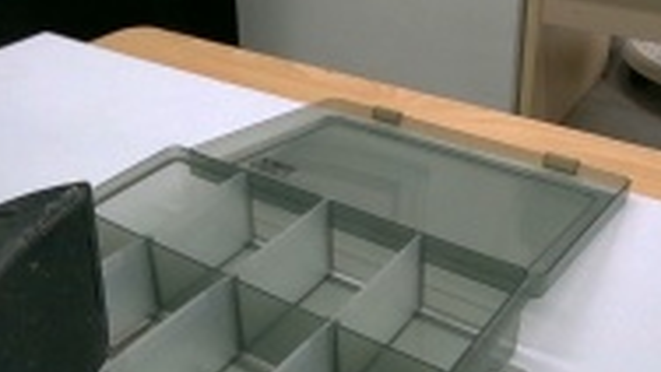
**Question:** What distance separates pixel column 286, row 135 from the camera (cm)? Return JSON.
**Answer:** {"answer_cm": 45.5}

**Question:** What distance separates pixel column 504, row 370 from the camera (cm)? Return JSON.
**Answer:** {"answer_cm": 25.7}

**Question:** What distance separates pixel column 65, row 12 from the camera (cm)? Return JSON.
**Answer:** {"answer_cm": 152.1}

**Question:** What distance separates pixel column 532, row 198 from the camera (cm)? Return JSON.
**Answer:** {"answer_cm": 39.9}

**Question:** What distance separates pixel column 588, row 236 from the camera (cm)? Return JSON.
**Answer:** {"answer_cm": 34.7}

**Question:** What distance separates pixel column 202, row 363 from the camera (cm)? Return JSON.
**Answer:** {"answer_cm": 29.8}

